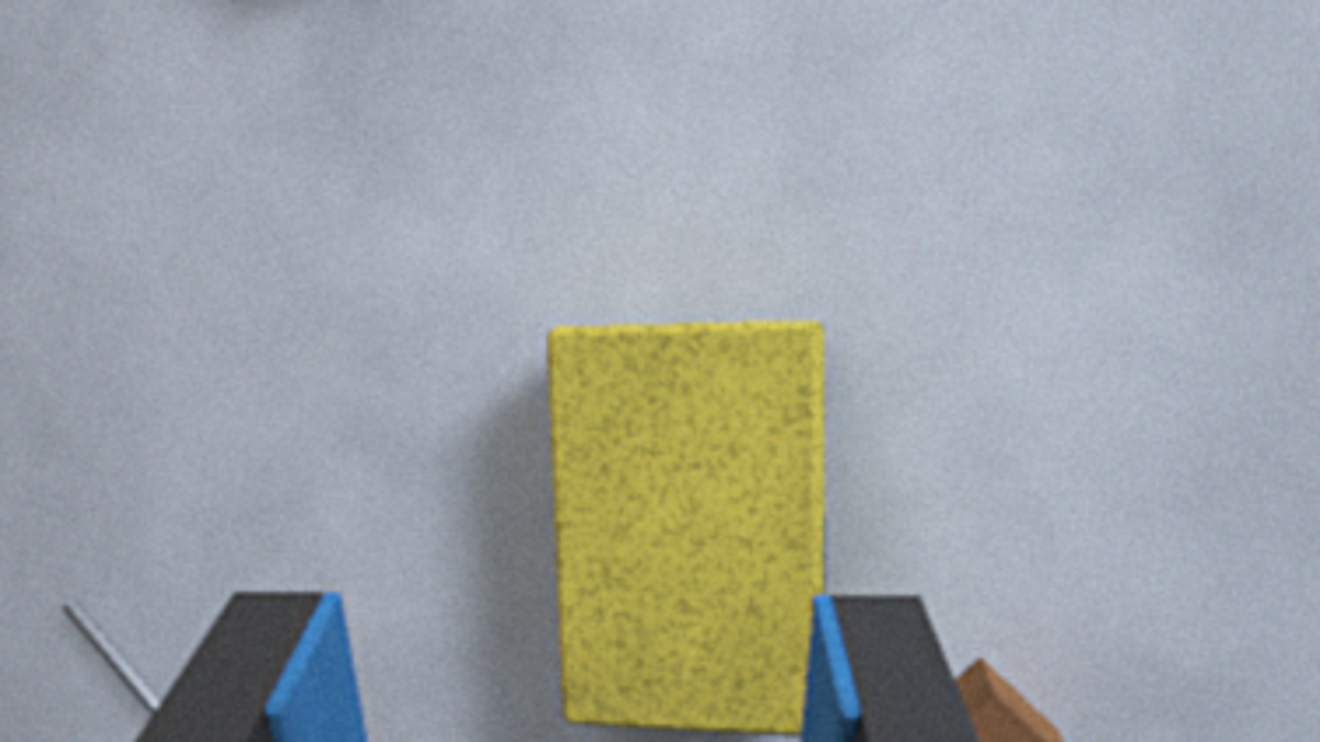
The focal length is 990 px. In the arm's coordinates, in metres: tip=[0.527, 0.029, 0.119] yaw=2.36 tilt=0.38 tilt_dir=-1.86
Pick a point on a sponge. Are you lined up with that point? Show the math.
Sponge: pixel (688, 519)
Spot straight below the gripper: (716, 501)
Error right in the image ≈ -0.007 m
Error up in the image ≈ -0.004 m
Image right, in the arm's axes = (cos(yaw), sin(yaw)) = (cos(2.36), sin(2.36)) = (-0.710, 0.704)
Image up, in the arm's axes = (-sin(yaw), cos(yaw)) = (-0.704, -0.710)
Move = error right × image right + error up × image up = -0.007 × (-0.710, 0.704) + (-0.004) × (-0.704, -0.710) = (0.008, -0.002) m
Target = tip + move = (0.527, 0.029) + (0.008, -0.002) = (0.535, 0.027) m
Length of the move = √(0.008² + (-0.002)²) = 0.008 m
Lined up (within 0.02 m)? 0.008 < 0.02, so yes
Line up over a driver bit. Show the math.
Driver bit: pixel (110, 656)
Spot straight below the gripper: (716, 501)
Error right in the image ≈ -0.182 m
Error up in the image ≈ -0.057 m
Image right, in the arm's axes = (cos(yaw), sin(yaw)) = (cos(2.36), sin(2.36)) = (-0.710, 0.704)
Image up, in the arm's axes = (-sin(yaw), cos(yaw)) = (-0.704, -0.710)
Move = error right × image right + error up × image up = -0.182 × (-0.710, 0.704) + (-0.057) × (-0.704, -0.710) = (0.169, -0.088) m
Target = tip + move = (0.527, 0.029) + (0.169, -0.088) = (0.696, -0.059) m
Length of the move = √(0.169² + (-0.088)²) = 0.191 m
Lined up to begin with (within 0.02 m)? 0.191 ≥ 0.02, so no
